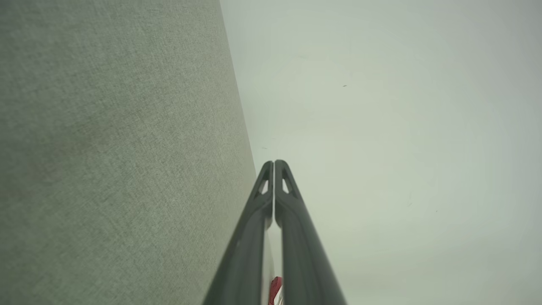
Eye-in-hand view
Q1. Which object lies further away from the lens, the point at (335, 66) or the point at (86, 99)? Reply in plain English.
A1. The farther one is the point at (335, 66).

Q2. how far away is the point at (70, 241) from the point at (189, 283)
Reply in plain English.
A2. About 14.7 cm.

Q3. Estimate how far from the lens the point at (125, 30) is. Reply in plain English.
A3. About 16.3 cm from the camera.

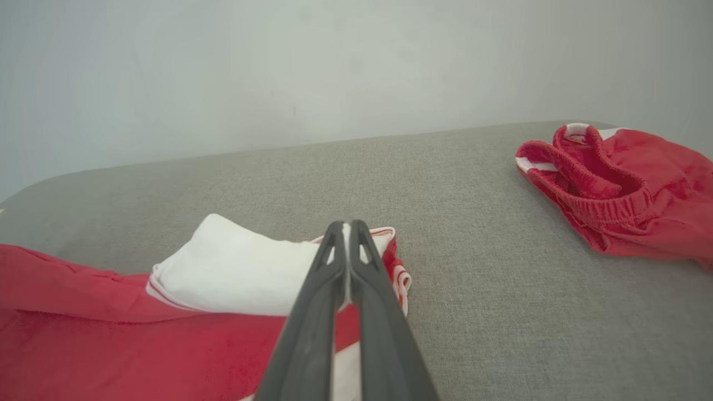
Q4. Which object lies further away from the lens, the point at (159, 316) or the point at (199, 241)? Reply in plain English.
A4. The farther one is the point at (159, 316).

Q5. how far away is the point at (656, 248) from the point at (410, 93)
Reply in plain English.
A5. About 40.5 cm.

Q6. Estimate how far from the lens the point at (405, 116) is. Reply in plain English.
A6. About 50.6 cm from the camera.

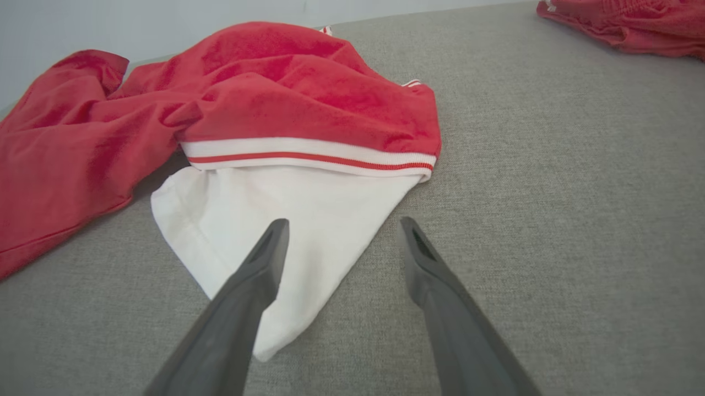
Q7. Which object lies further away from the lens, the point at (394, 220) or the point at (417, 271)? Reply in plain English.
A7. The farther one is the point at (394, 220).

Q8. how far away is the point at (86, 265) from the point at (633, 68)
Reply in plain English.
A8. About 41.3 cm.

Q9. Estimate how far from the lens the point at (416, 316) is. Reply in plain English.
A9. About 12.3 cm from the camera.

